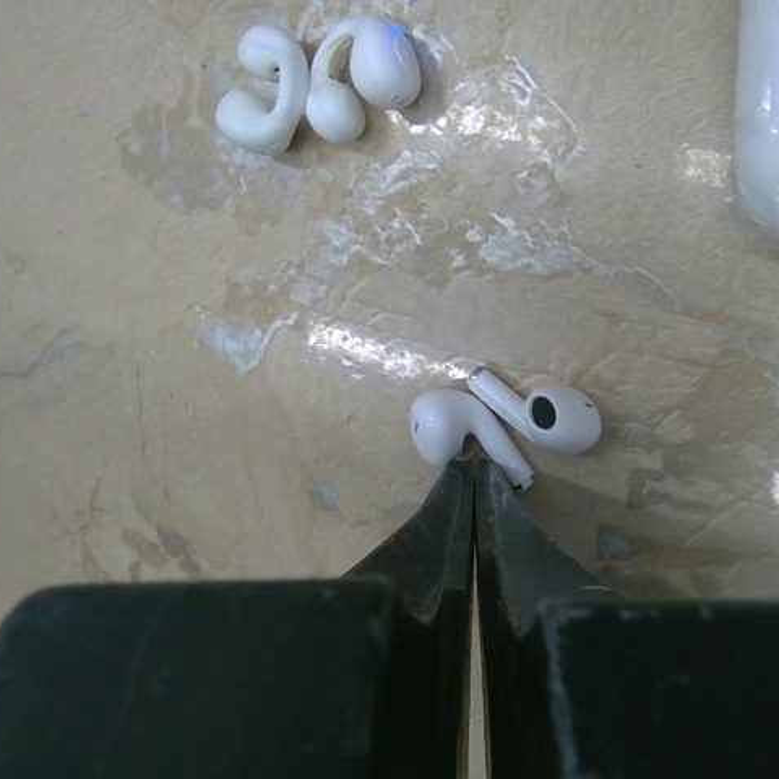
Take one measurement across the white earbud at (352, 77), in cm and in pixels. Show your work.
Physical span ≈ 2.6 cm
Edges: (307, 107), (408, 42)
Apparent span = √((408 - 307)² + (107 - 42)²) = 120 px
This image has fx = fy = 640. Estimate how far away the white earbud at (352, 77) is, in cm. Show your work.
Depth = focal length × physical span / apparent span = 640 × 2.6 / 120 = 13.9 cm
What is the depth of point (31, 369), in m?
0.202
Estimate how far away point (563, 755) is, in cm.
3.0
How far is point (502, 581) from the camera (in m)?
0.079
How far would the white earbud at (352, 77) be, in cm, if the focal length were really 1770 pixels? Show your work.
Depth = focal length × physical span / apparent span = 1770 × 2.6 / 120 = 38.4 cm
